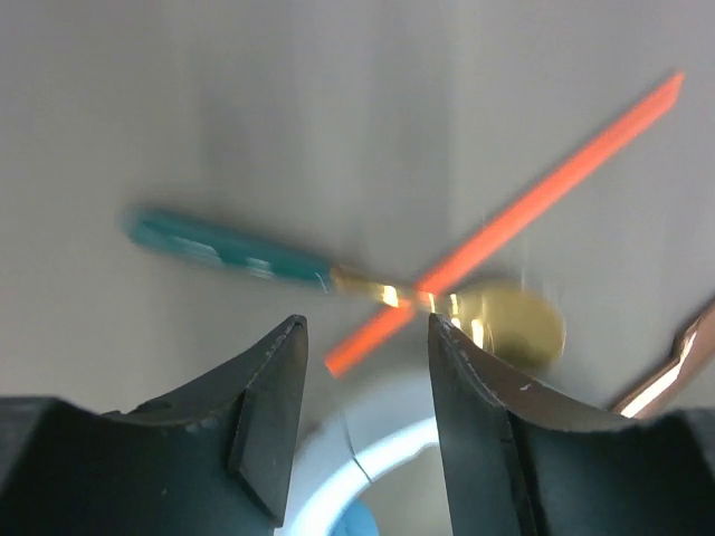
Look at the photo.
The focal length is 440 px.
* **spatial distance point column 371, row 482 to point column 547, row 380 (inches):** 4
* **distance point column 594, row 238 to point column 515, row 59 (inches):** 3
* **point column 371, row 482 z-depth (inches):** 9
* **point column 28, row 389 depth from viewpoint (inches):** 8
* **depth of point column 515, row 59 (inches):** 7
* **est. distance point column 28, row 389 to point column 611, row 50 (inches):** 11
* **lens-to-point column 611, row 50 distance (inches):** 7
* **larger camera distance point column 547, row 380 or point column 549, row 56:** point column 547, row 380
